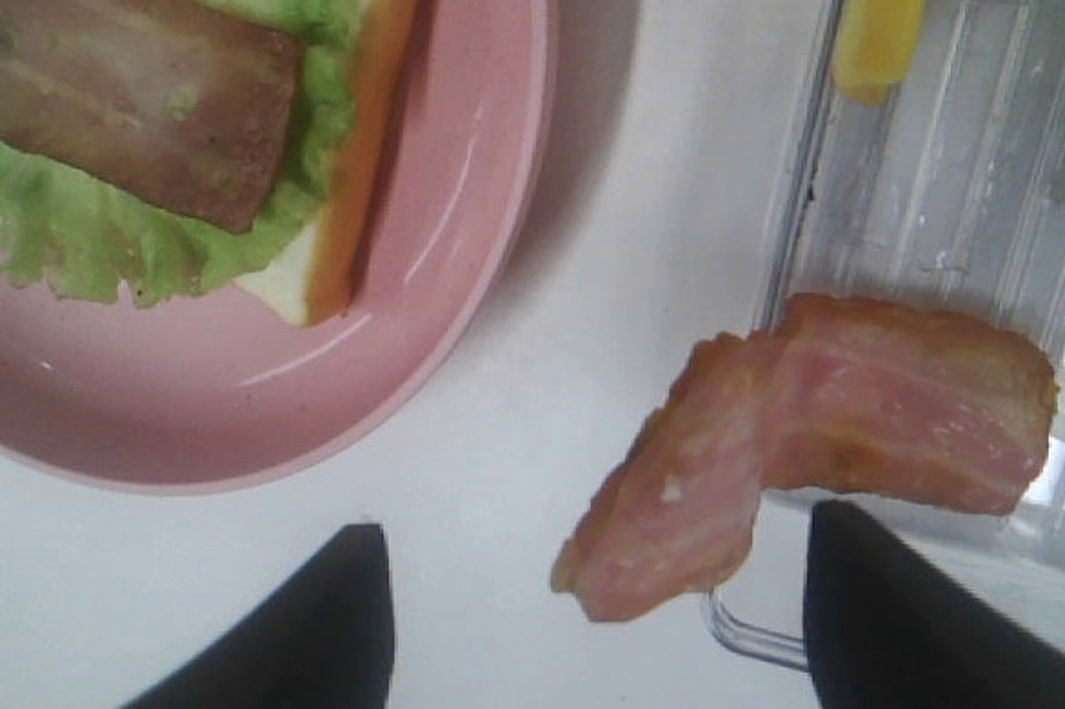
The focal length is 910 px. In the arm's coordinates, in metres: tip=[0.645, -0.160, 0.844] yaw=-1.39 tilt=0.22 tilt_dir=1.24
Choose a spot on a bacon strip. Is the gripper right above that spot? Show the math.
Bacon strip: at (151, 91)
Going straight down, the gripper lands at: (597, 537)
Offset right in the image ~ -0.100 m
Offset up in the image ~ 0.061 m
Image right, in the arm's axes = (cos(yaw), sin(yaw)) = (cos(-1.39), sin(-1.39)) = (0.180, -0.984)
Image up, in the arm's axes = (-sin(yaw), cos(yaw)) = (0.984, 0.180)
Move = offset right * image right + offset up * image up = -0.100 * (0.180, -0.984) + 0.061 * (0.984, 0.180) = (0.042, 0.109) m
Target = tip + move = (0.645, -0.160) + (0.042, 0.109) = (0.687, -0.051) m
Length of the move = sqrt(0.042**2 + 0.109**2) = 0.117 m
Lined up (within 0.02 m)? 0.117 >= 0.02, so no
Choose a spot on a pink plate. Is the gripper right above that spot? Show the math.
Pink plate: at (191, 393)
Going straight down, the gripper lands at: (597, 537)
Offset right in the image ~ -0.114 m
Offset up in the image ~ -0.012 m, after correcting for the viewing angle (in raw pixels, the point is above the landing spot)
Image right, in the arm's axes = (cos(yaw), sin(yaw)) = (cos(-1.39), sin(-1.39)) = (0.180, -0.984)
Image up, in the arm's axes = (-sin(yaw), cos(yaw)) = (0.984, 0.180)
Move = offset right * image right + offset up * image up = -0.114 * (0.180, -0.984) + (-0.012) * (0.984, 0.180) = (-0.032, 0.110) m
Target = tip + move = (0.645, -0.160) + (-0.032, 0.110) = (0.613, -0.050) m
Length of the move = sqrt((-0.032)**2 + 0.110**2) = 0.115 m
Lined up (within 0.02 m)? 0.115 >= 0.02, so no
